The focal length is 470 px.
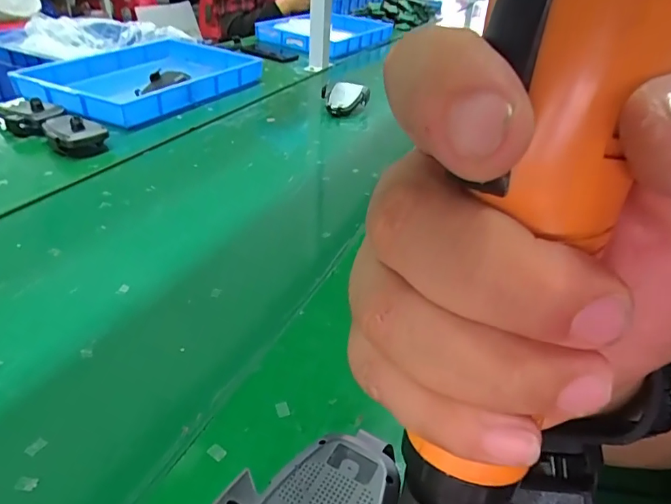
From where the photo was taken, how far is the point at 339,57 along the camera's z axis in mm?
1163

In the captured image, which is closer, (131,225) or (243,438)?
(243,438)

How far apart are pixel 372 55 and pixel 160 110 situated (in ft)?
2.274

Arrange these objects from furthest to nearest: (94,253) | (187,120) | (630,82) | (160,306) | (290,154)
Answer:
(187,120), (290,154), (94,253), (160,306), (630,82)

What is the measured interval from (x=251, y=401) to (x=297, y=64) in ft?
3.192

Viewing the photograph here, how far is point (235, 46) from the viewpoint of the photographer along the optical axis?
3.675ft

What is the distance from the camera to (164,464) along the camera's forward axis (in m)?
0.311

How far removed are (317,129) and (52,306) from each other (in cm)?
54.9

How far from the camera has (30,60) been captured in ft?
3.665

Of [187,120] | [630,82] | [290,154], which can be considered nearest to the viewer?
[630,82]

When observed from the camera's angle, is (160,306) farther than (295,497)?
Yes

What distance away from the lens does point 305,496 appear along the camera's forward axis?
0.758ft

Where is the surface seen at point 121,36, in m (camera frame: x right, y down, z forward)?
(-0.609, -0.613, 1.327)

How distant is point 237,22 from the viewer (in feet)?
4.575

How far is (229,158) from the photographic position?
0.724 meters

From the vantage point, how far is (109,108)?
0.750m

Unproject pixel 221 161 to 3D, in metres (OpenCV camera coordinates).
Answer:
(-0.174, -0.139, 0.713)

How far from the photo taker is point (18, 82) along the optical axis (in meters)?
0.825

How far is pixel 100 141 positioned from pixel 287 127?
30.5 centimetres

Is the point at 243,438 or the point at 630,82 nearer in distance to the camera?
the point at 630,82

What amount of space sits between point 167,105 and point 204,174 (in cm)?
23.2

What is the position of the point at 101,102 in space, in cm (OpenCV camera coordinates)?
(-37.3, -23.8, 74.3)

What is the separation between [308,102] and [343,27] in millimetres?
542
